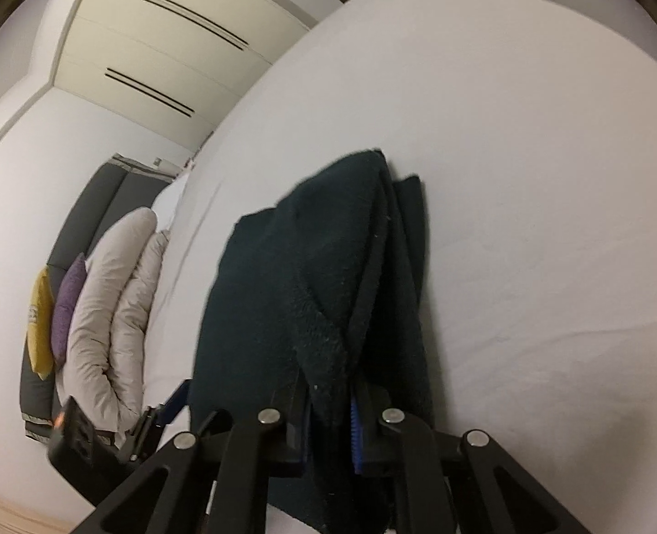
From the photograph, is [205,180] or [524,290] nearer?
[524,290]

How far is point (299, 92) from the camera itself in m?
0.492

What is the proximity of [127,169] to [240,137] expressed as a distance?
1656mm

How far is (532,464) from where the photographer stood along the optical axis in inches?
2.79

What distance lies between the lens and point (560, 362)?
0.081m

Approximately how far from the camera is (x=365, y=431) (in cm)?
7.3

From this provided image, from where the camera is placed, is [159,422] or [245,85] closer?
[159,422]

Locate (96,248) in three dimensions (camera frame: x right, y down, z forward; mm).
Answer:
(-973, -104, 880)

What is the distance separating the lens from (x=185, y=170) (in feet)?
5.300

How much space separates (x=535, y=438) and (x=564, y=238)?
9.1 centimetres

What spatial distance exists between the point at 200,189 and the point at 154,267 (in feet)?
1.215

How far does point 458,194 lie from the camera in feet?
0.506

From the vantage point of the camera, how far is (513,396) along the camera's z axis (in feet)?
0.300

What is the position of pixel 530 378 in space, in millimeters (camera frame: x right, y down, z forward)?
(86, 45, 89)

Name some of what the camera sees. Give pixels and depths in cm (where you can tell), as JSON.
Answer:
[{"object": "folded beige duvet", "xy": [110, 302], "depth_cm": 73.4}, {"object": "yellow cushion", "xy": [39, 320]}, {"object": "purple cushion", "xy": [69, 311]}, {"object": "dark garment", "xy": [310, 270]}, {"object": "grey headboard", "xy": [82, 215]}]

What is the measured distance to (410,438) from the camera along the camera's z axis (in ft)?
0.217

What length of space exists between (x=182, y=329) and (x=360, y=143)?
0.455m

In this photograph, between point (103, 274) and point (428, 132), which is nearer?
point (428, 132)
